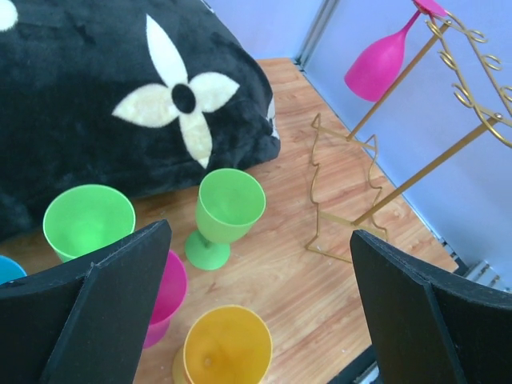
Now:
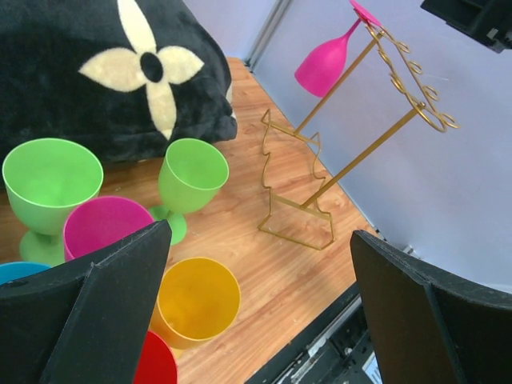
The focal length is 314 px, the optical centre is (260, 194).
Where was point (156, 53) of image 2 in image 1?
[188, 83]
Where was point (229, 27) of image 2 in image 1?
[276, 27]
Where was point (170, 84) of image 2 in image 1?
[204, 113]
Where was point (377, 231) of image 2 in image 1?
[444, 243]
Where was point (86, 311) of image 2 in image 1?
on the gripper
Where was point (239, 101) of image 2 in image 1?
[288, 105]
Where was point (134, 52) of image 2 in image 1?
[165, 86]
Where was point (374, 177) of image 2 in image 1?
[442, 182]
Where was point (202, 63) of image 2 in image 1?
[238, 85]
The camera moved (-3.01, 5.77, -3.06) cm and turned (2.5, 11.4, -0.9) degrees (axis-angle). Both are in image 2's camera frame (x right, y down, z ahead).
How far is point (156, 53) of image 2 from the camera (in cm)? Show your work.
Same point in image 1: (188, 83)
Lens distortion: small
With the camera's turn undone = (188, 83) rotated by (-2.5, -11.4, 0.9) degrees = (122, 90)
Disparity in y = 90 - 53 = 37 px
Pixels from centre = 90 - 194 = -104 px
Depth = (focal length · move down - pixels from centre · move ahead) / disparity = (314 · 5.77 - (-104) · (-3.06)) / 37 = (1811.78 - 318.24) / 37 = 1493.54 / 37 = 40.4 cm
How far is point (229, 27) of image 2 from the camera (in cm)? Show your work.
Same point in image 1: (276, 27)
Lens distortion: small
With the camera's turn undone = (276, 27) rotated by (-2.5, -11.4, 0.9) degrees = (216, 43)
Disparity in y = 43 - 27 = 16 px
Pixels from centre = 43 - 194 = -151 px
Depth = (focal length · move down - pixels from centre · move ahead) / disparity = (314 · 5.77 - (-151) · (-3.06)) / 16 = (1811.78 - 462.06) / 16 = 1349.72 / 16 = 84.4 cm
